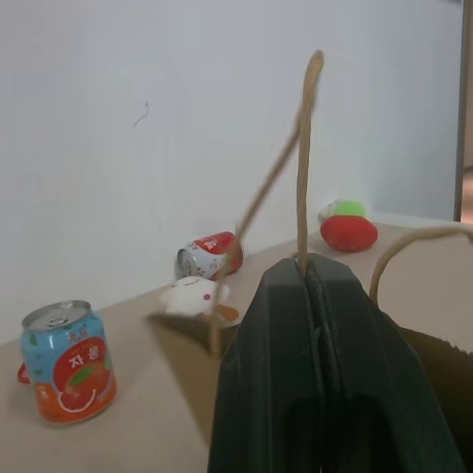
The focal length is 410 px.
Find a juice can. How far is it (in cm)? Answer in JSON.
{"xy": [66, 361], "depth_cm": 31.9}
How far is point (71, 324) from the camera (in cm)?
32.2
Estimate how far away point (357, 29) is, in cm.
83.4
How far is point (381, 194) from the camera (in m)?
0.950
